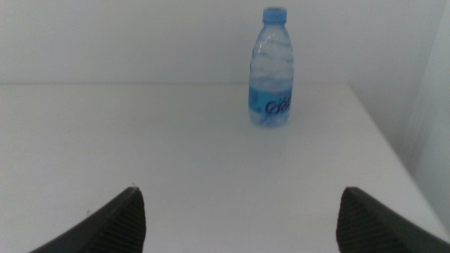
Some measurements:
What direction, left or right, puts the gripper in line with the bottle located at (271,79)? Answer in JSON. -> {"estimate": "right"}
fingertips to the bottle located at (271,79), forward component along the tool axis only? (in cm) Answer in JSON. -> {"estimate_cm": 34.1}
